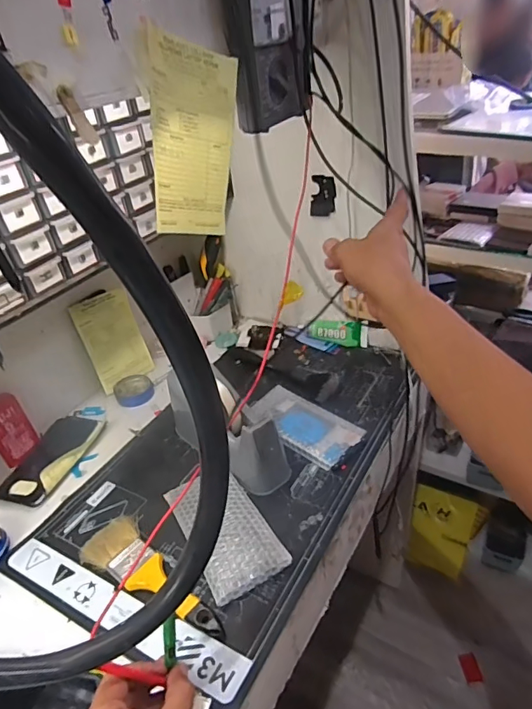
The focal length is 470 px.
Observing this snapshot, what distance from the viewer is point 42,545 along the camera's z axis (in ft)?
1.833

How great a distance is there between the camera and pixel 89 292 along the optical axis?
752mm

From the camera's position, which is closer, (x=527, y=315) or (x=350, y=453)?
(x=350, y=453)

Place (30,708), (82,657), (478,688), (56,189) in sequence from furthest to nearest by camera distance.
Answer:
1. (478,688)
2. (30,708)
3. (82,657)
4. (56,189)

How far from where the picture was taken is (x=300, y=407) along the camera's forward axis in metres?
0.700

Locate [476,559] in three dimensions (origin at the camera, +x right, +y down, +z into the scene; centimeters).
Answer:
(57.8, 56.3, 121.1)

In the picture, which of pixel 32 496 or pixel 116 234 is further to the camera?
pixel 32 496

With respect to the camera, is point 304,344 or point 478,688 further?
point 478,688

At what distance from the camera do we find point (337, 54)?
63.2 centimetres

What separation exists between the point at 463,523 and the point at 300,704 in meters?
0.622

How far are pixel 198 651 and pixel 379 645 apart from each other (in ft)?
2.875

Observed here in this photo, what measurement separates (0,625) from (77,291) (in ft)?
1.496

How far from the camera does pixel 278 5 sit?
0.482 meters

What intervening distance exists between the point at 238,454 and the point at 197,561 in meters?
0.301

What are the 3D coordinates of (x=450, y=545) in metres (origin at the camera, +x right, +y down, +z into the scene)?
(0.511, 0.530, 1.230)

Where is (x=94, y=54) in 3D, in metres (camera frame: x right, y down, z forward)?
(-0.122, -0.212, 0.367)

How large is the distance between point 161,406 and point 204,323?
19.5 centimetres

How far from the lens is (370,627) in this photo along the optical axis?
114.1 centimetres

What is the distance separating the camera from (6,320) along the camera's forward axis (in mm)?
540

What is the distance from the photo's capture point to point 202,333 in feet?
2.909

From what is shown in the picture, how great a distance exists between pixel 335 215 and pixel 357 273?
0.971ft

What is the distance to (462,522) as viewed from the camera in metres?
1.236

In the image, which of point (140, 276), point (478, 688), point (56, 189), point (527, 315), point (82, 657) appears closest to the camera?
point (56, 189)
